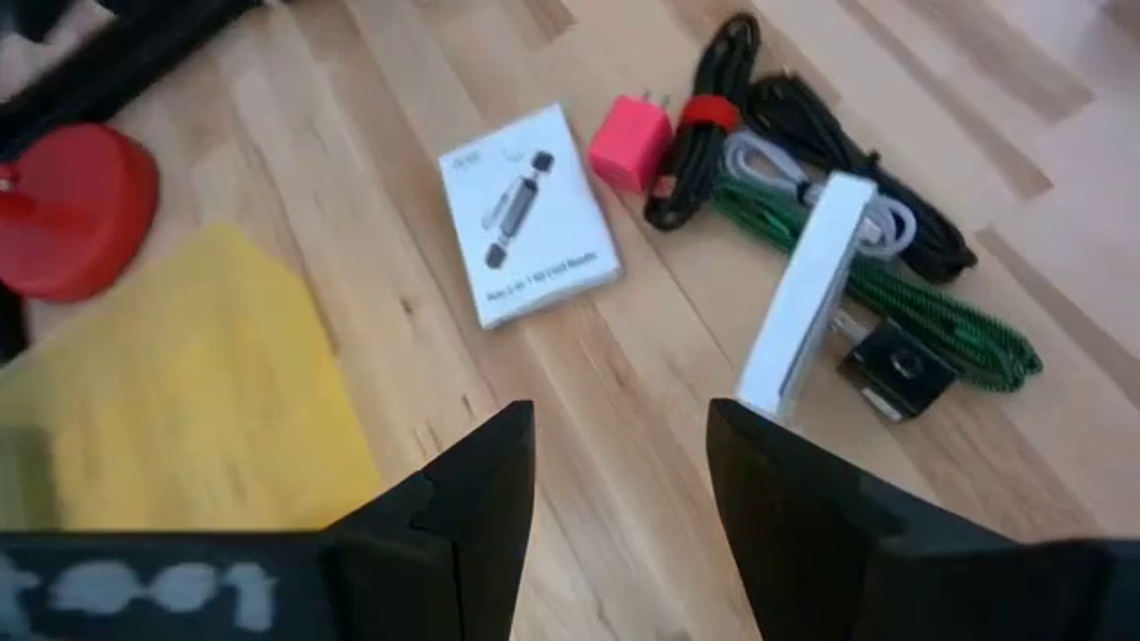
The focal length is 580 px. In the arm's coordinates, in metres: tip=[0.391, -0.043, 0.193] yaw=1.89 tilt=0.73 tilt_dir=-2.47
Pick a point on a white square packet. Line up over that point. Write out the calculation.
White square packet: pixel (531, 212)
Spot straight below the gripper: (713, 486)
Offset right in the image ~ -0.090 m
Offset up in the image ~ 0.155 m
Image right, in the arm's axes = (cos(yaw), sin(yaw)) = (cos(1.89), sin(1.89)) = (-0.314, 0.949)
Image up, in the arm's axes = (-sin(yaw), cos(yaw)) = (-0.949, -0.314)
Move = offset right * image right + offset up * image up = -0.090 * (-0.314, 0.949) + 0.155 * (-0.949, -0.314) = (-0.119, -0.134) m
Target = tip + move = (0.391, -0.043) + (-0.119, -0.134) = (0.272, -0.177) m
Length of the move = sqrt((-0.119)**2 + (-0.134)**2) = 0.179 m
Lined up already (within 0.02 m)? 0.179 >= 0.02, so no
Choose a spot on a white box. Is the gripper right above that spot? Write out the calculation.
White box: pixel (804, 292)
Spot straight below the gripper: (713, 486)
Offset right in the image ~ 0.043 m
Offset up in the image ~ 0.054 m
Image right, in the arm's axes = (cos(yaw), sin(yaw)) = (cos(1.89), sin(1.89)) = (-0.314, 0.949)
Image up, in the arm's axes = (-sin(yaw), cos(yaw)) = (-0.949, -0.314)
Move = offset right * image right + offset up * image up = 0.043 * (-0.314, 0.949) + 0.054 * (-0.949, -0.314) = (-0.065, 0.024) m
Target = tip + move = (0.391, -0.043) + (-0.065, 0.024) = (0.326, -0.019) m
Length of the move = sqrt((-0.065)**2 + 0.024**2) = 0.069 m
Lined up (within 0.02 m)? 0.069 >= 0.02, so no
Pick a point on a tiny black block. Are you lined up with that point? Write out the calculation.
Tiny black block: pixel (900, 364)
Spot straight below the gripper: (713, 486)
Offset right in the image ~ 0.086 m
Offset up in the image ~ 0.047 m
Image right, in the arm's axes = (cos(yaw), sin(yaw)) = (cos(1.89), sin(1.89)) = (-0.314, 0.949)
Image up, in the arm's axes = (-sin(yaw), cos(yaw)) = (-0.949, -0.314)
Move = offset right * image right + offset up * image up = 0.086 * (-0.314, 0.949) + 0.047 * (-0.949, -0.314) = (-0.072, 0.067) m
Target = tip + move = (0.391, -0.043) + (-0.072, 0.067) = (0.319, 0.024) m
Length of the move = sqrt((-0.072)**2 + 0.067**2) = 0.098 m
Lined up (within 0.02 m)? 0.098 >= 0.02, so no
